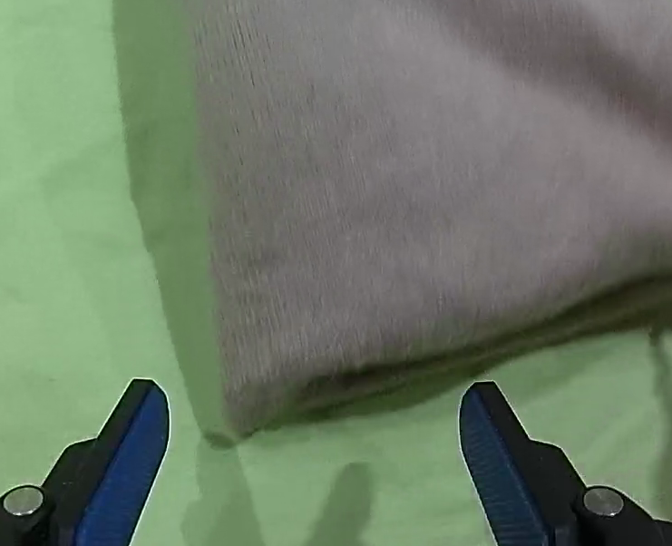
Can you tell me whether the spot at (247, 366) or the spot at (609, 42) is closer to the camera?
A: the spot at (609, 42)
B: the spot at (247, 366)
B
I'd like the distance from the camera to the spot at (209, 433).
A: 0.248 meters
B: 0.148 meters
B
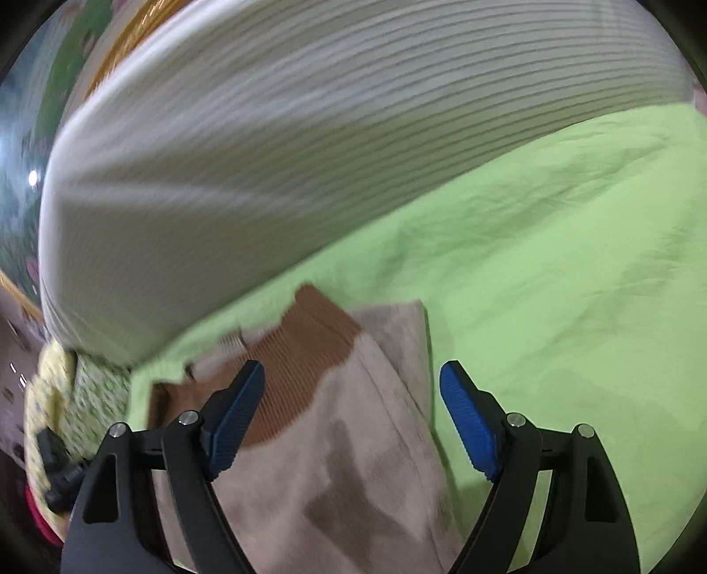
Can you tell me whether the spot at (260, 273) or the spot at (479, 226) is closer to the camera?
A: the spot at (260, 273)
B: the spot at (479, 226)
B
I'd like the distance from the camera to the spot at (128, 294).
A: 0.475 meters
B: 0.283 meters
B
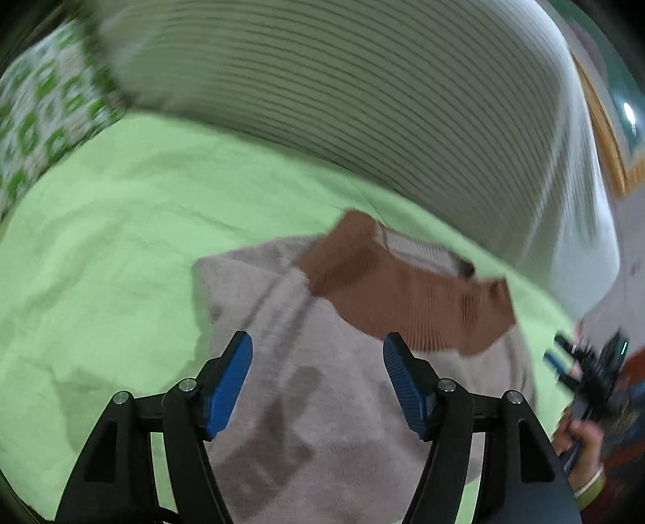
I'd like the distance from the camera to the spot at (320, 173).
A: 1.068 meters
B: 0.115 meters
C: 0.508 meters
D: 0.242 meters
D
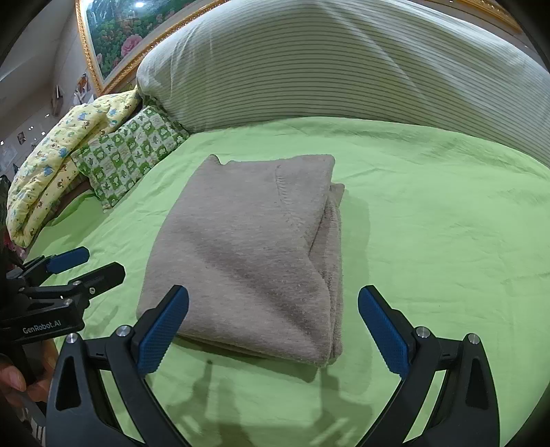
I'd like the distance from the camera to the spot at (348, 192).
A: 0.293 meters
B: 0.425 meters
A
